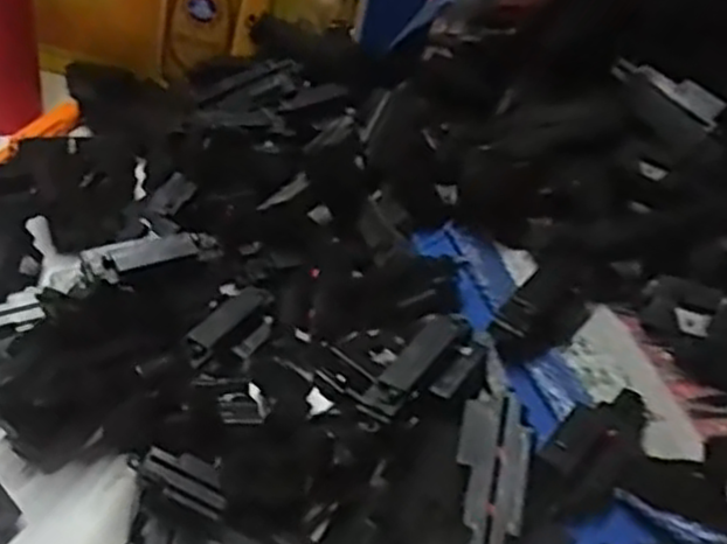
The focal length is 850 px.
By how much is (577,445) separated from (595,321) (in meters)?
0.15

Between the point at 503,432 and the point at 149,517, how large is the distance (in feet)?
0.65

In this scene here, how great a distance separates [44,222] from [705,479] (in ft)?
1.61

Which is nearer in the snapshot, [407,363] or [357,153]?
[407,363]

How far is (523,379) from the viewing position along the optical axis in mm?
571

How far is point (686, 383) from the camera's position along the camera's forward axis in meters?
0.61

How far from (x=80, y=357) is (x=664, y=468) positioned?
339 mm

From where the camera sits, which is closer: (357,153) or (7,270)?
(7,270)

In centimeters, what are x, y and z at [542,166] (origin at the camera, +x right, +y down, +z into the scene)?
(13.1, -8.1, 69.8)

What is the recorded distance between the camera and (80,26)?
77.9cm

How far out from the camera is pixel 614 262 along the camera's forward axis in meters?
0.63

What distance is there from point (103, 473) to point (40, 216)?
253mm

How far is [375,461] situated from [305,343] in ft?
0.35

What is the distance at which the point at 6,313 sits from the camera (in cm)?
54.1

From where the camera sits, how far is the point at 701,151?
0.70m

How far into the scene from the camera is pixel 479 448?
48.8 centimetres

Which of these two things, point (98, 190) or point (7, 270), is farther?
point (98, 190)

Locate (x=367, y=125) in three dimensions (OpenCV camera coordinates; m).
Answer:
(-0.001, -0.123, 0.730)

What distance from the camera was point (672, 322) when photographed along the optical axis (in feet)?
2.06

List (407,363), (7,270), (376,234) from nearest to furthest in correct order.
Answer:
(407,363), (7,270), (376,234)

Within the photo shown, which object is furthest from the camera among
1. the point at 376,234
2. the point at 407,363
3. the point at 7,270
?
the point at 376,234

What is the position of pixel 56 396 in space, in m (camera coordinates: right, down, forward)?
(-0.176, 0.072, 0.467)

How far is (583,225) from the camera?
0.65 metres
